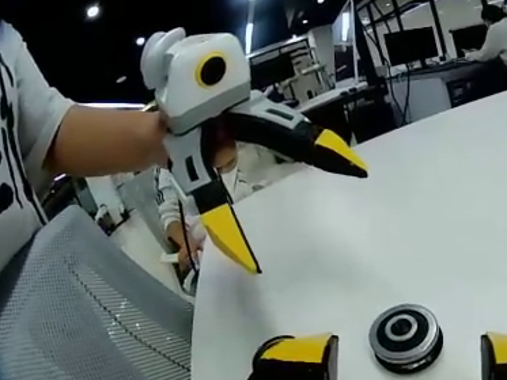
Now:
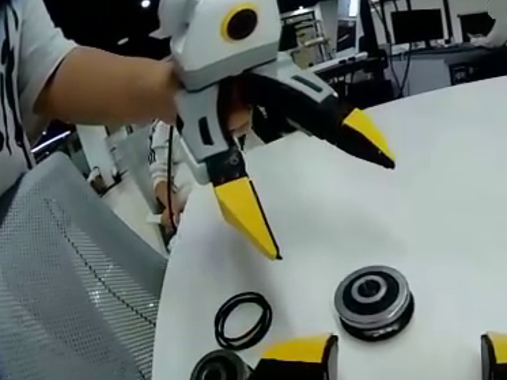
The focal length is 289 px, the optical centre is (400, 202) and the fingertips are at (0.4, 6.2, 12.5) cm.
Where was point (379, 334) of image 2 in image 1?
[413, 367]
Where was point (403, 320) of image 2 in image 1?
[434, 353]
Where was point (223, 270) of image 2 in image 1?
[246, 307]
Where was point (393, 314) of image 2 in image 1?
[425, 348]
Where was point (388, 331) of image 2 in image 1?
[421, 364]
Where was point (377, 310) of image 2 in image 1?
[410, 346]
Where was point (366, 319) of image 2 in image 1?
[400, 355]
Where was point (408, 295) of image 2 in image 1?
[437, 330]
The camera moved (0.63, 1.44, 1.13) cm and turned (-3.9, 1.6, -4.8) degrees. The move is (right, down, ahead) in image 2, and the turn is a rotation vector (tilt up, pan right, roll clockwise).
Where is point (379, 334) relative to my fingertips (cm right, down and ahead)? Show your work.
Match in image 1: (413, 367)
Lens distortion: large, but it mostly cancels out here
Without the rotation = (413, 367) rotated by (3.9, -1.6, 4.8) degrees = (392, 342)
Shift in x = 392 − 379 = 13 px
Pixels from centre = 392 − 400 = -8 px
Depth = (focal length × move right − pixels from centre × move ahead) ÷ shift = (289 × 0.63 − (-8) × 1.13) ÷ 13 = (182.07 − (-9.04)) ÷ 13 = 191.11 ÷ 13 = 14.7 cm
Right of the camera ≈ -1.1 cm
Down from the camera ≈ 7.3 cm
Offset = (right, down, depth) − fingertips = (-1.1, 7.3, 14.7) − (0.4, 6.2, 12.5) = (-1.5, 1.1, 2.2) cm
If I closed now, would that point be between the fingertips? no
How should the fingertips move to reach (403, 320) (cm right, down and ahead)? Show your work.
Match in image 1: (434, 353)
Lens distortion: too large to triangulate
Estimated depth ≈ 14.2 cm
Right of the camera ≈ 0.1 cm
Down from the camera ≈ 6.2 cm
Offset = (right, down, depth) − fingertips = (0.1, 6.2, 14.2) − (0.4, 6.2, 12.5) = (-0.3, 0.0, 1.7) cm
If I closed now, would that point be between the fingertips? no
